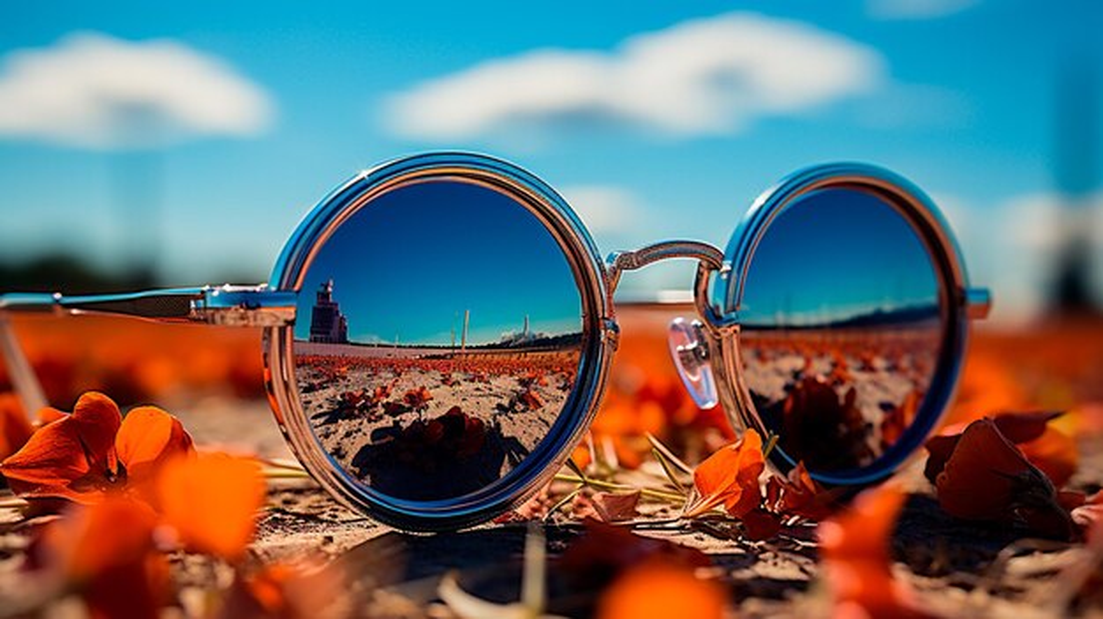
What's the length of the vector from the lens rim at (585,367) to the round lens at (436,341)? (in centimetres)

~2.6 centimeters

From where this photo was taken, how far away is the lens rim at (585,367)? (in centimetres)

~23.6 centimeters

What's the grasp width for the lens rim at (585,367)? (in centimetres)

~5.5 centimeters

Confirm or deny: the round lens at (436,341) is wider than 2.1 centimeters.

yes

